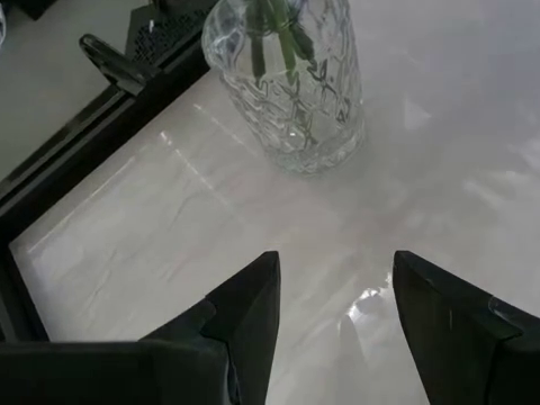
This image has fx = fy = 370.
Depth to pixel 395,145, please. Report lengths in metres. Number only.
0.199
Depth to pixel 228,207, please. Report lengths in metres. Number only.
0.218
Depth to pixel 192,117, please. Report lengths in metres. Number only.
0.256
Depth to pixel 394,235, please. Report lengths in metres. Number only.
0.180
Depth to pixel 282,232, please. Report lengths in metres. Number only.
0.201
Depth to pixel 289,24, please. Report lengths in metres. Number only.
0.139
